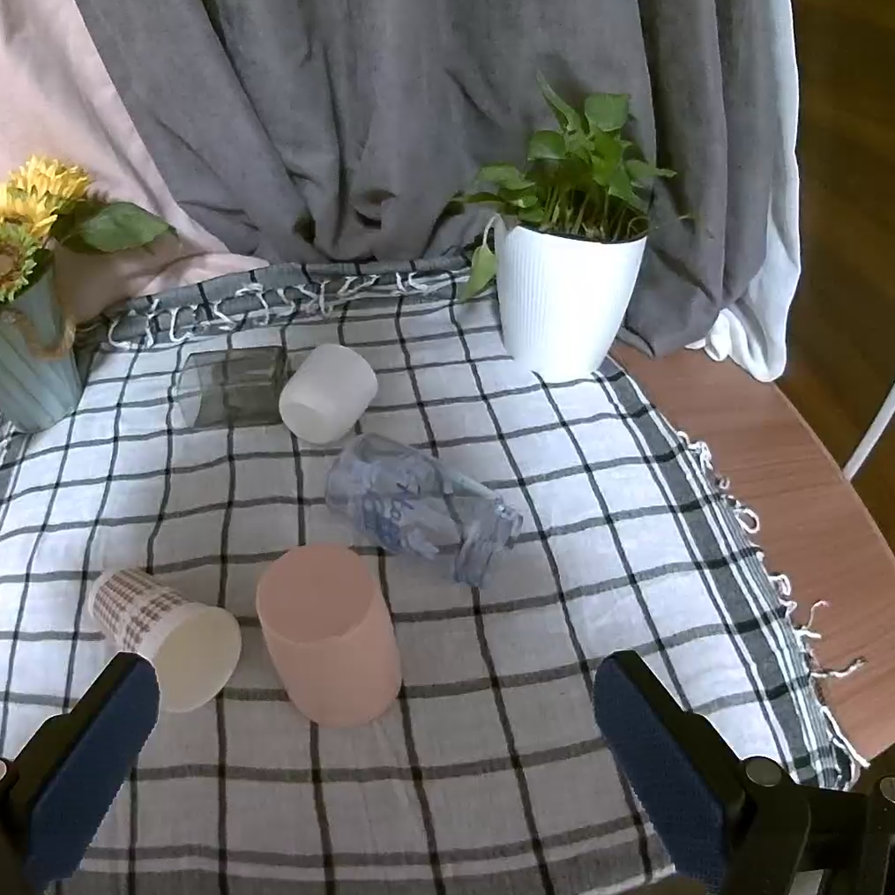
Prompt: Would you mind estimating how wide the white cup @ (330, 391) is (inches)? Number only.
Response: 2.5

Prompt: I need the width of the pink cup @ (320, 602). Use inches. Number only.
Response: 2.3

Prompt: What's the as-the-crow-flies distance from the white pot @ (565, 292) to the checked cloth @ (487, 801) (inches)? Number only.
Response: 15.3

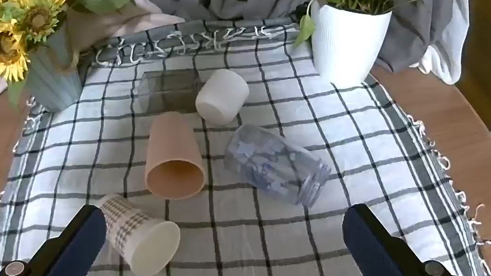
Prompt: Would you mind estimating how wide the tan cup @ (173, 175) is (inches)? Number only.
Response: 2.6

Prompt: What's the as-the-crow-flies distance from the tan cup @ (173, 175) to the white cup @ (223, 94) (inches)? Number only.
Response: 5.3

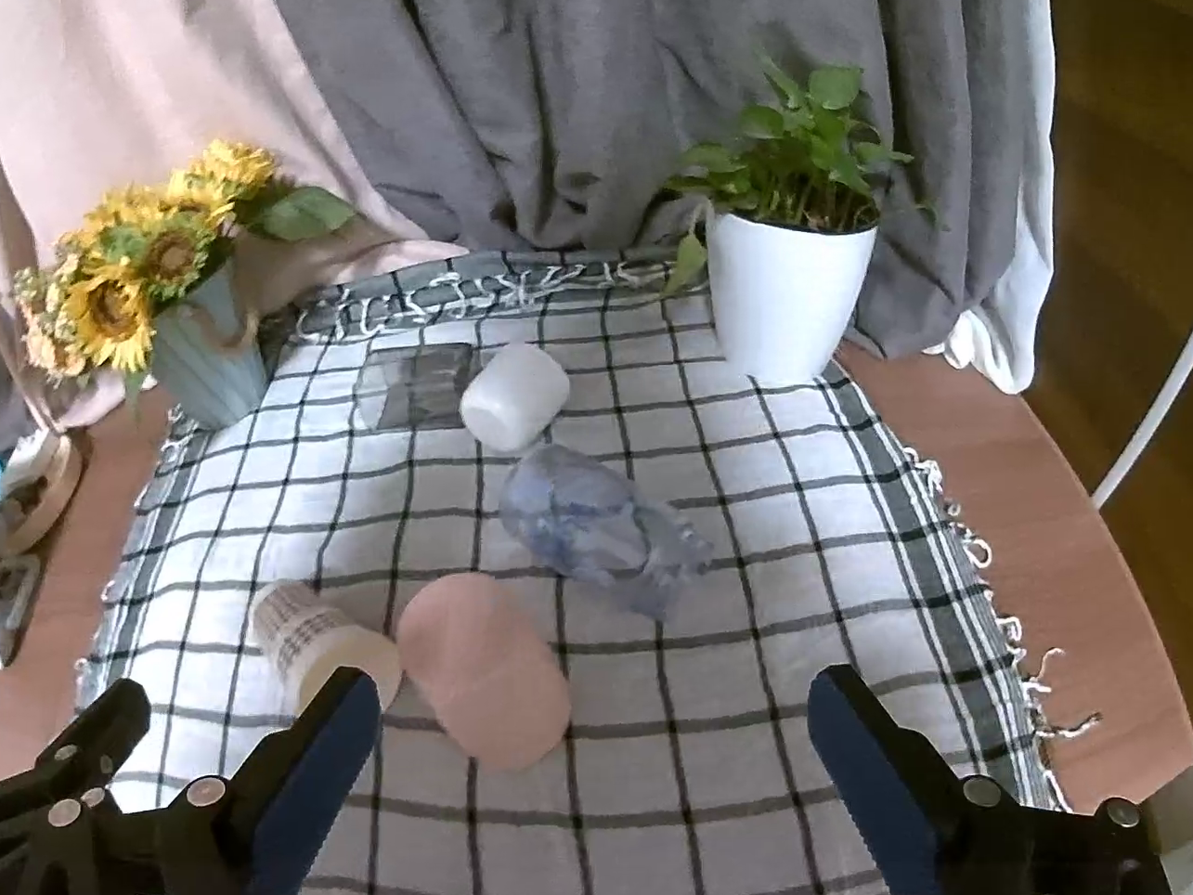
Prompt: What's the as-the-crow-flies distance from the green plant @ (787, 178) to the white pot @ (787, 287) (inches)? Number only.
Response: 3.7

